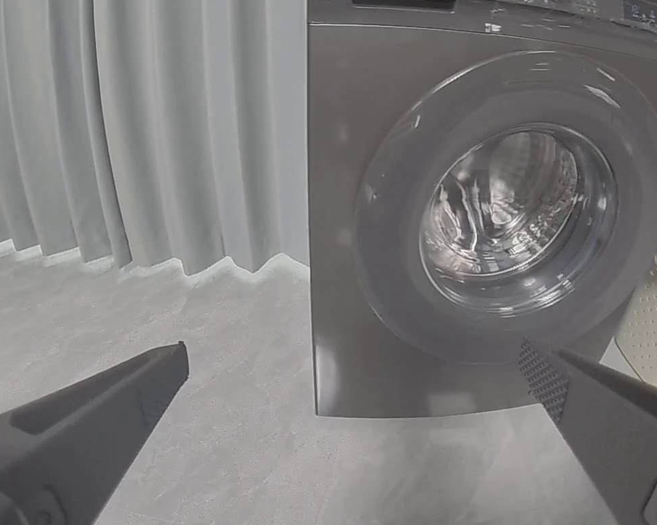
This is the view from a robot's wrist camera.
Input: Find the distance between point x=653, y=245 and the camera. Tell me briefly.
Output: Point x=653, y=245 sits 42.4cm from the camera.
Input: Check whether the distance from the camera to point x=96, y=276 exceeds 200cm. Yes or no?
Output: no
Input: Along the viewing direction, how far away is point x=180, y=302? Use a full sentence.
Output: The distance between the camera and point x=180, y=302 comes out to 103.2cm.
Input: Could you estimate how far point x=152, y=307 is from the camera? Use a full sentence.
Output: The distance between the camera and point x=152, y=307 comes out to 100.6cm.
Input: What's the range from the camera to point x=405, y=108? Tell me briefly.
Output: By my estimate, point x=405, y=108 is 38.3cm from the camera.
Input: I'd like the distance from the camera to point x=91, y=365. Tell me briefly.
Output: From the lens, point x=91, y=365 is about 80.8cm away.
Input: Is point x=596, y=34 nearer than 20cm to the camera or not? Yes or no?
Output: no
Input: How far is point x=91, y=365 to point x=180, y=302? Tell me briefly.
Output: As the crow flies, point x=91, y=365 to point x=180, y=302 is 31.0cm.
